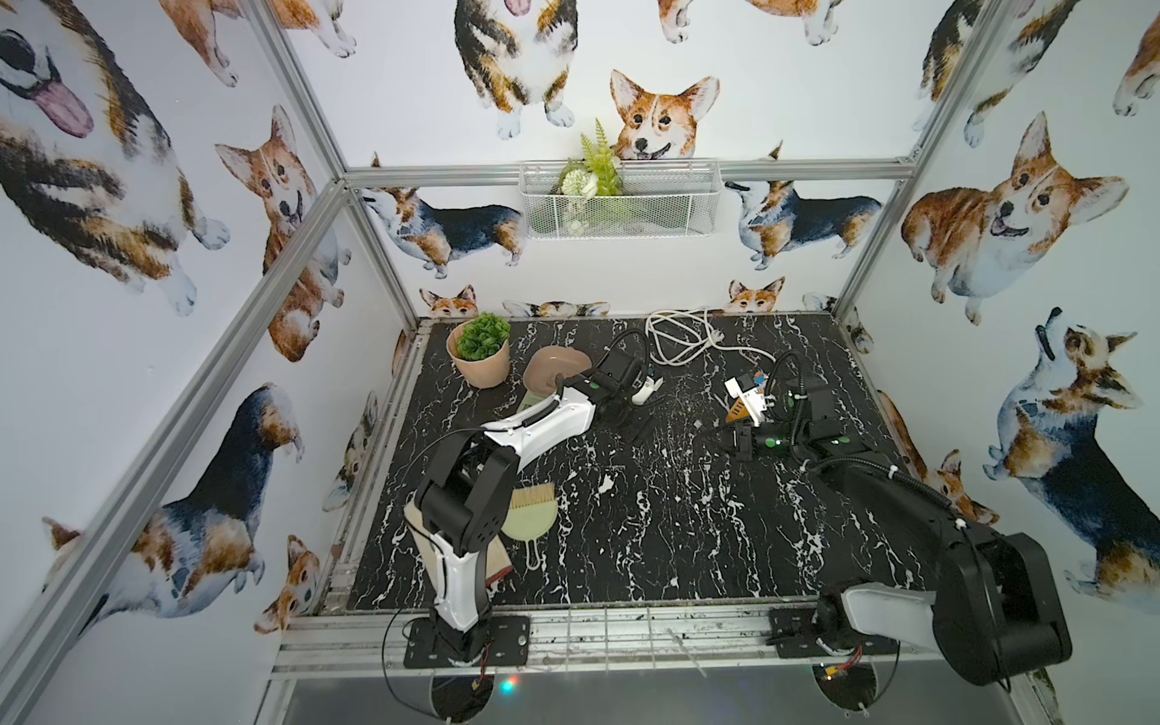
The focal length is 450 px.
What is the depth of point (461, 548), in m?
0.506
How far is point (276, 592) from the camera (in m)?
0.755
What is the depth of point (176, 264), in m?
0.579
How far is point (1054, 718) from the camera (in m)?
0.684
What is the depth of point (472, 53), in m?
0.796
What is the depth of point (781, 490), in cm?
92.1
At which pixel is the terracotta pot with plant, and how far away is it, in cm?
(479, 347), 102.1 cm
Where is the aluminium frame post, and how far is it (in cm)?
(983, 16), 76.0 cm
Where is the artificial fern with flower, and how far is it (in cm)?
(592, 179), 82.9 cm
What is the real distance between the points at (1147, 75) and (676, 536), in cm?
93.6
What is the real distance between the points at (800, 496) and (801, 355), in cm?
38.8
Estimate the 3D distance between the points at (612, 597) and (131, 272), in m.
0.813
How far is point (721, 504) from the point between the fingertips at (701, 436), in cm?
18.4
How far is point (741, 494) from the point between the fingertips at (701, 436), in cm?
20.1
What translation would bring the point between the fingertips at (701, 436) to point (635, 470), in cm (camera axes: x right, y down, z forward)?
-11.1, 9.7, 13.8
